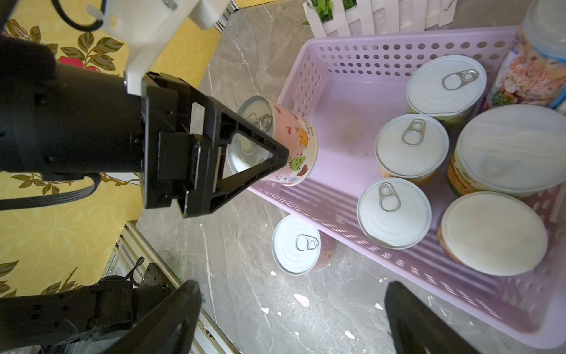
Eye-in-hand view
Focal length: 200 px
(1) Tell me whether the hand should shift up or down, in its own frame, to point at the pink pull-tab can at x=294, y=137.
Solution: up
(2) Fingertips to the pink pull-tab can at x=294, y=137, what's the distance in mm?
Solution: 127 mm
